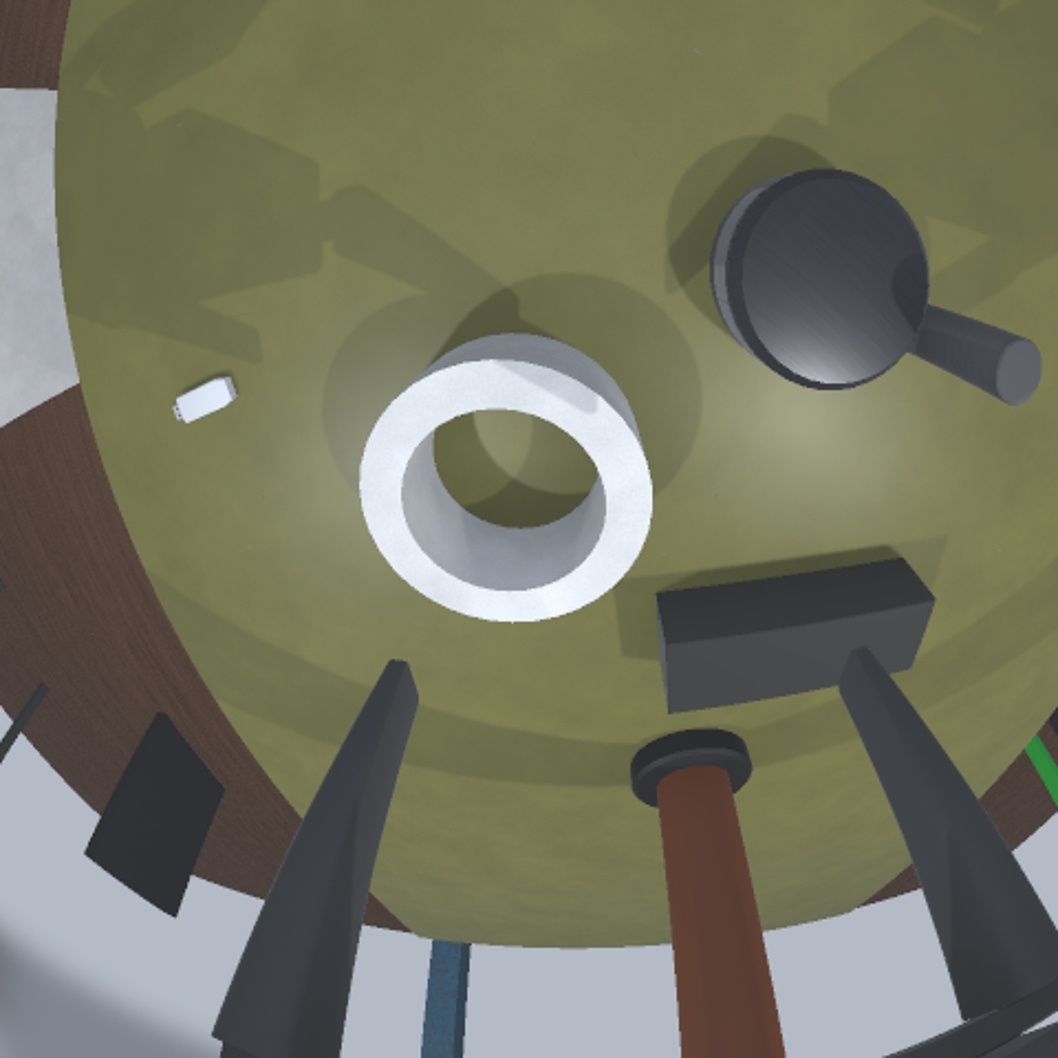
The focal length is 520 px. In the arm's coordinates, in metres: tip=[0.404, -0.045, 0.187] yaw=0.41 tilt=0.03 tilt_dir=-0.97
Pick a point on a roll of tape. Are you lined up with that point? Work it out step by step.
Roll of tape: at (477, 547)
Where the gripper would land: (613, 485)
Gap right in the picture ≈ -0.058 m
Gap up in the picture ≈ -0.043 m
Picture right, in the arm's axes = (cos(yaw), sin(yaw)) = (cos(0.41), sin(0.41)) = (0.917, 0.399)
Picture up, in the arm's axes = (-sin(yaw), cos(yaw)) = (-0.399, 0.917)
Move = gap right × picture right + gap up × picture up = -0.058 × (0.917, 0.399) + (-0.043) × (-0.399, 0.917) = (-0.036, -0.063) m
Goal = tip + move = (0.404, -0.045) + (-0.036, -0.063) = (0.368, -0.108) m
Length of the move = √((-0.036)² + (-0.063)²) = 0.073 m
Lined up (within 0.02 m)? 0.073 ≥ 0.02, so no
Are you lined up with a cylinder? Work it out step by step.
Cylinder: at (979, 353)
Where the gripper would land: (613, 485)
Gap right in the picture ≈ 0.123 m
Gap up in the picture ≈ 0.062 m
Picture right, in the arm's axes = (cos(yaw), sin(yaw)) = (cos(0.41), sin(0.41)) = (0.917, 0.399)
Picture up, in the arm's axes = (-sin(yaw), cos(yaw)) = (-0.399, 0.917)
Move = gap right × picture right + gap up × picture up = 0.123 × (0.917, 0.399) + 0.062 × (-0.399, 0.917) = (0.088, 0.106) m
Goal = tip + move = (0.404, -0.045) + (0.088, 0.106) = (0.492, 0.061) m
Length of the move = √(0.088² + 0.106²) = 0.138 m
Lined up (within 0.02 m)? 0.138 ≥ 0.02, so no
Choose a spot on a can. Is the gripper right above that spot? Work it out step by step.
Can: at (821, 278)
Where the gripper would land: (613, 485)
Gap right in the picture ≈ 0.073 m
Gap up in the picture ≈ 0.075 m
Picture right, in the arm's axes = (cos(yaw), sin(yaw)) = (cos(0.41), sin(0.41)) = (0.917, 0.399)
Picture up, in the arm's axes = (-sin(yaw), cos(yaw)) = (-0.399, 0.917)
Move = gap right × picture right + gap up × picture up = 0.073 × (0.917, 0.399) + 0.075 × (-0.399, 0.917) = (0.037, 0.098) m
Goal = tip + move = (0.404, -0.045) + (0.037, 0.098) = (0.441, 0.053) m
Length of the move = √(0.037² + 0.098²) = 0.105 m
Lined up (within 0.02 m)? 0.105 ≥ 0.02, so no
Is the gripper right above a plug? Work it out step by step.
Plug: at (206, 400)
Where the gripper would land: (613, 485)
Gap right in the picture ≈ -0.193 m
Gap up in the picture ≈ 0.033 m
Picture right, in the arm's axes = (cos(yaw), sin(yaw)) = (cos(0.41), sin(0.41)) = (0.917, 0.399)
Picture up, in the arm's axes = (-sin(yaw), cos(yaw)) = (-0.399, 0.917)
Move = gap right × picture right + gap up × picture up = -0.193 × (0.917, 0.399) + 0.033 × (-0.399, 0.917) = (-0.190, -0.047) m
Goal = tip + move = (0.404, -0.045) + (-0.190, -0.047) = (0.214, -0.092) m
Length of the move = √((-0.190)² + (-0.047)²) = 0.196 m
Lined up (within 0.02 m)? 0.196 ≥ 0.02, so no
